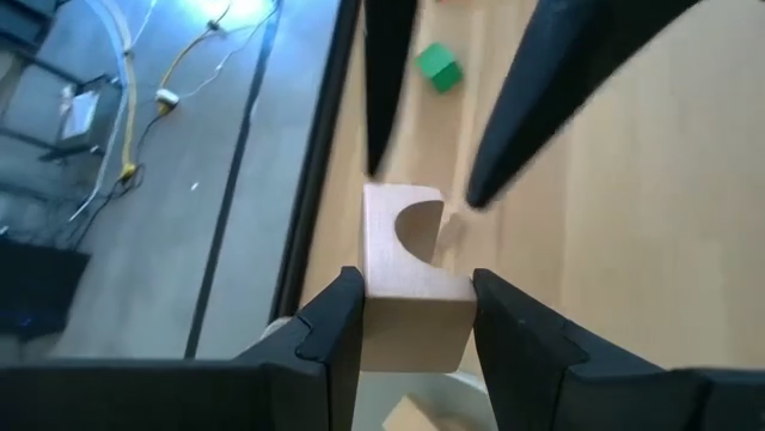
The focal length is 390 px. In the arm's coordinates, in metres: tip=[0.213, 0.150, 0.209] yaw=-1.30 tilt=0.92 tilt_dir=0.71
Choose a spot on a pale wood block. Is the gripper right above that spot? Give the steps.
Pale wood block: at (407, 280)
Going straight down, the gripper lands at: (422, 287)
Gap right in the picture ~ -0.002 m
Gap up in the picture ~ 0.001 m
Picture right, in the arm's axes = (cos(yaw), sin(yaw)) = (cos(-1.30), sin(-1.30)) = (0.267, -0.964)
Picture up, in the arm's axes = (-sin(yaw), cos(yaw)) = (0.964, 0.267)
Move = gap right * picture right + gap up * picture up = -0.002 * (0.267, -0.964) + 0.001 * (0.964, 0.267) = (0.000, 0.002) m
Goal = tip + move = (0.213, 0.150) + (0.000, 0.002) = (0.213, 0.152) m
Distance to move = sqrt(0.000**2 + 0.002**2) = 0.002 m
Lined up (within 0.02 m)? 0.002 < 0.02, so yes
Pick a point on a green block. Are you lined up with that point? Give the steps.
Green block: at (436, 67)
Going straight down, the gripper lands at: (422, 287)
Gap right in the picture ~ -0.047 m, ignoring height (the point only appears right of the landing spot because of the viewpoint)
Gap up in the picture ~ 0.266 m
Picture right, in the arm's axes = (cos(yaw), sin(yaw)) = (cos(-1.30), sin(-1.30)) = (0.267, -0.964)
Picture up, in the arm's axes = (-sin(yaw), cos(yaw)) = (0.964, 0.267)
Move = gap right * picture right + gap up * picture up = -0.047 * (0.267, -0.964) + 0.266 * (0.964, 0.267) = (0.244, 0.116) m
Goal = tip + move = (0.213, 0.150) + (0.244, 0.116) = (0.457, 0.266) m
Distance to move = sqrt(0.244**2 + 0.116**2) = 0.270 m
Lined up (within 0.02 m)? 0.270 >= 0.02, so no
